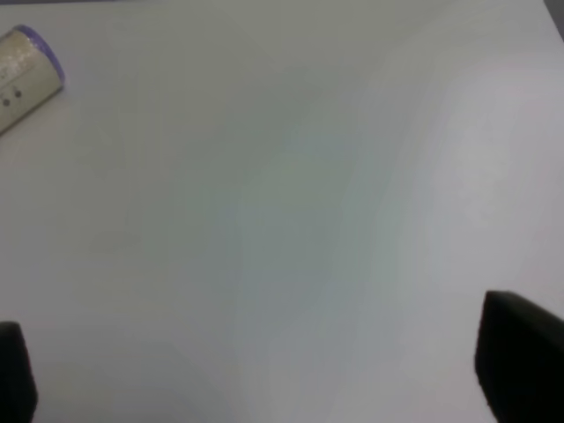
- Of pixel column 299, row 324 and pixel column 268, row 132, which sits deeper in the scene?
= pixel column 268, row 132
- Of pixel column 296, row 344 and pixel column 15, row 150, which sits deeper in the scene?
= pixel column 15, row 150
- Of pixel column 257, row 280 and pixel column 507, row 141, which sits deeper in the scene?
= pixel column 507, row 141
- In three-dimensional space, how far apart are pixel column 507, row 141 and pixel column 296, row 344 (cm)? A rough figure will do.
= 27
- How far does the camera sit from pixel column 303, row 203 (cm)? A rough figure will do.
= 45
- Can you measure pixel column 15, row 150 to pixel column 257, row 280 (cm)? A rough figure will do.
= 25
